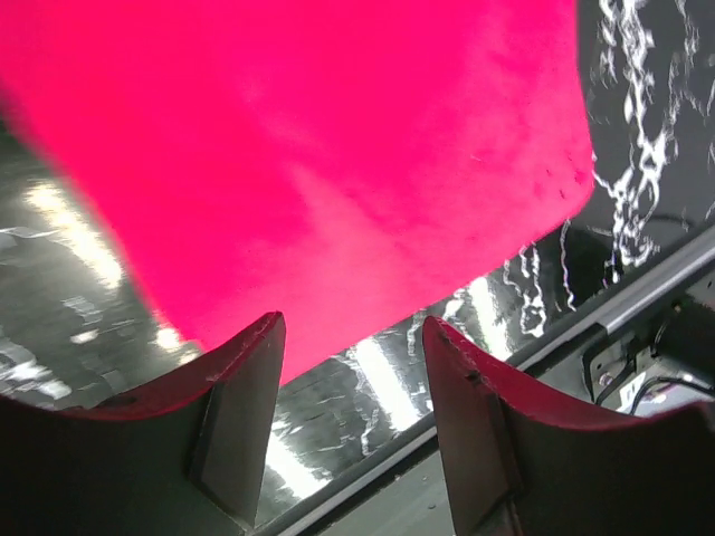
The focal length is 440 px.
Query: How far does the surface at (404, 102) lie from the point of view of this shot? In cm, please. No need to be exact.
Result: 20cm
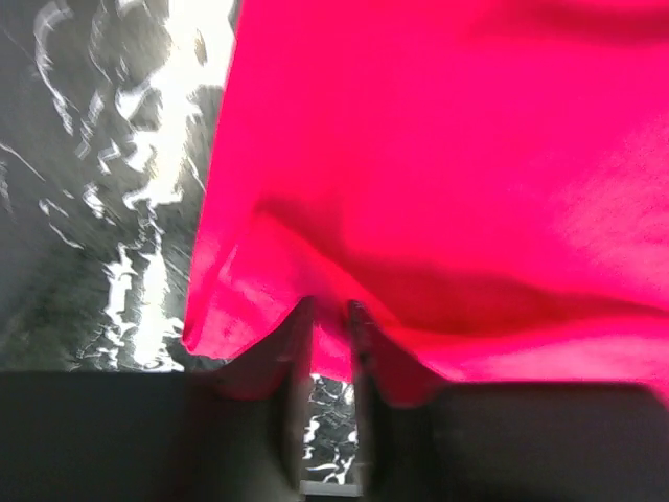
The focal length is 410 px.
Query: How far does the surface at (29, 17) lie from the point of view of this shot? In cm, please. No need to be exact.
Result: 12cm
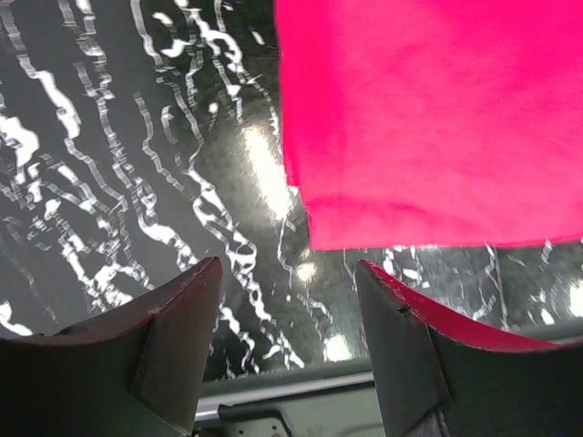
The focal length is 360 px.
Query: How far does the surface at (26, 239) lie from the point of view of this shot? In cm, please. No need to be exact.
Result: 34cm
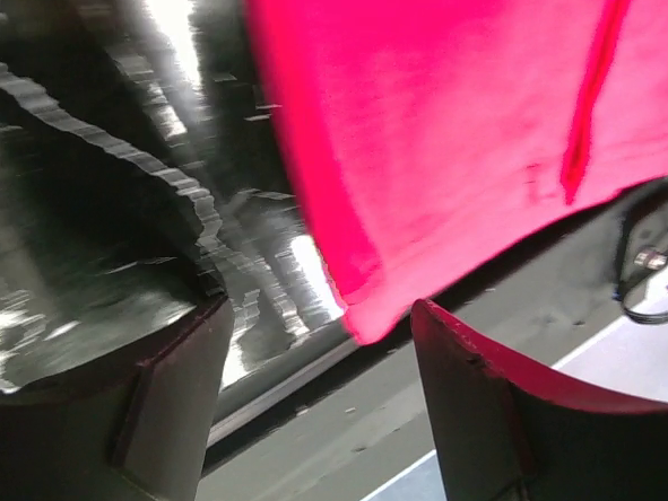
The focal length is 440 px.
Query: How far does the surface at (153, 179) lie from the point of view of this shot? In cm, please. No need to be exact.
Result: 12cm
